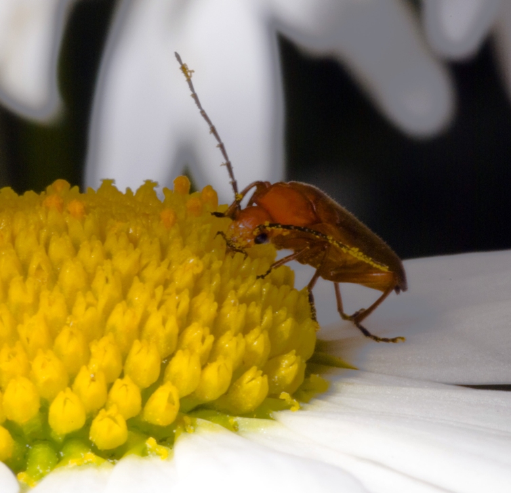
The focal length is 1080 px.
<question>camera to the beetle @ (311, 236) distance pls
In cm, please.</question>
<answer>Depth: 4.0 centimeters.</answer>
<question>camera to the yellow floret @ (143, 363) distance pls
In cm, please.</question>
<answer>Depth: 3.2 centimeters.</answer>
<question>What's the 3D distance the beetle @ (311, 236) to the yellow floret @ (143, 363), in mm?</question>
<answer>Best guess: 10 millimeters.</answer>
